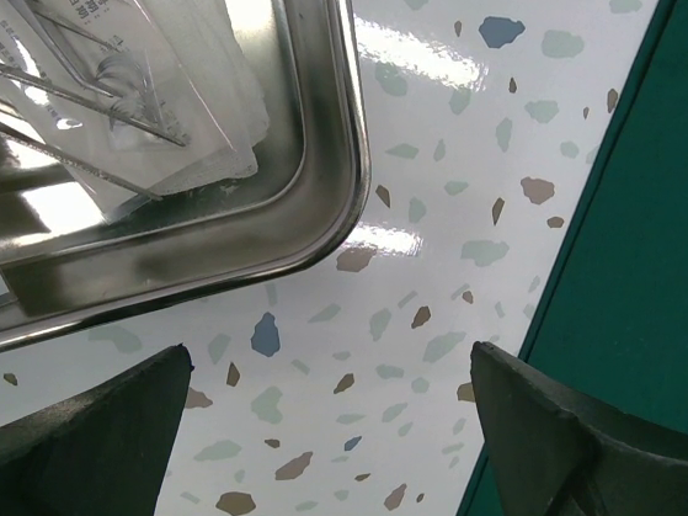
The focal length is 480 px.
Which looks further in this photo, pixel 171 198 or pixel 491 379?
pixel 171 198

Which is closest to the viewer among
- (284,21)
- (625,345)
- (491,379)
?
(491,379)

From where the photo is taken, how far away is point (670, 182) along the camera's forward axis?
240mm

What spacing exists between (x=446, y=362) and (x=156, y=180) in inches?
6.46

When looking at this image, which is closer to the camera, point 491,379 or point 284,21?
point 491,379

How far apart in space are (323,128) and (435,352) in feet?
0.429

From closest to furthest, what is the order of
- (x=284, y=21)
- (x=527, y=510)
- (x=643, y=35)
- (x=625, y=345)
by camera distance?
(x=527, y=510) < (x=284, y=21) < (x=643, y=35) < (x=625, y=345)

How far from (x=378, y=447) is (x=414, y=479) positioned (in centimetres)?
4.1

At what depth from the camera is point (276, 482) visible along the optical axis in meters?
0.242

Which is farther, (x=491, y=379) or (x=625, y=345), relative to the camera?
(x=625, y=345)

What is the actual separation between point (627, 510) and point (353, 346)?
162 mm

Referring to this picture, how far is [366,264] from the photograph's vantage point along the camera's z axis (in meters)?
0.206

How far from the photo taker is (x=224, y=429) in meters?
0.219

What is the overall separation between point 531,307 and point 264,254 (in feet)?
0.520

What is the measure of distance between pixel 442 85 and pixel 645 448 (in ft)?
0.493

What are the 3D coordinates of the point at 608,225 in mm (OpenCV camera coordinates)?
(135, -16, 239)

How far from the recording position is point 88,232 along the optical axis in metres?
0.167

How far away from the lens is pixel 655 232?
251 mm

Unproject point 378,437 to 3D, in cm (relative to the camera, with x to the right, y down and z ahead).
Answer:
(1.8, 9.6, 25.2)

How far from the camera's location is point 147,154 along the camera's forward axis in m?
0.149

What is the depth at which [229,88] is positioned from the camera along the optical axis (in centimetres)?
14.7

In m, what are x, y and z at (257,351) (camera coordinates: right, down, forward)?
(-0.037, 0.040, 0.208)

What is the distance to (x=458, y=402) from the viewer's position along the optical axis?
0.853 ft
